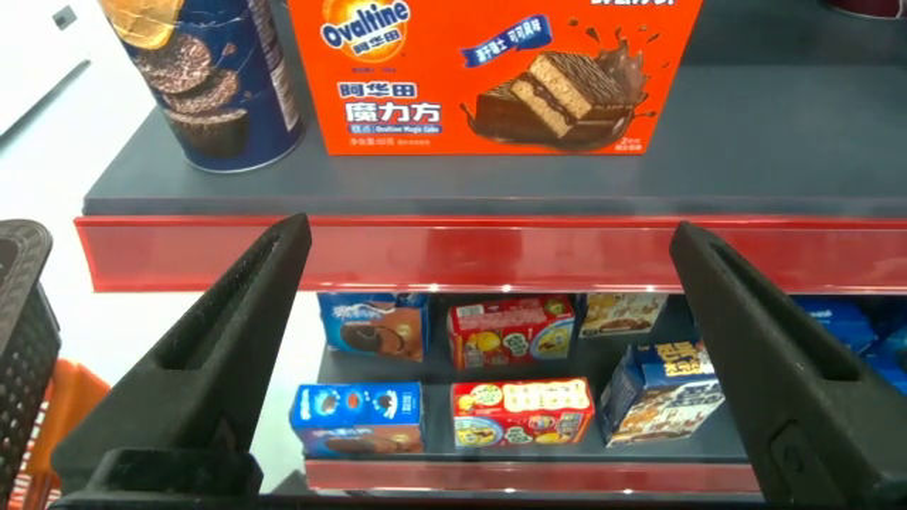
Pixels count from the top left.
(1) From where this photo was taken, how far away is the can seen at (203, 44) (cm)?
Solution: The can seen at (203, 44) sits about 20.3 cm away.
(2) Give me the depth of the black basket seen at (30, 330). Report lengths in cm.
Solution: Roughly 26.4 cm.
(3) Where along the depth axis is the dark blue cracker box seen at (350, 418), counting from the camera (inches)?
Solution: It's about 19.0 in away.
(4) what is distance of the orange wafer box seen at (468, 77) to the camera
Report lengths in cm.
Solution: Looks like 21.8 cm.
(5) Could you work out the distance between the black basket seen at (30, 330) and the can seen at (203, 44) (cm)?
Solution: Looks like 20.0 cm.
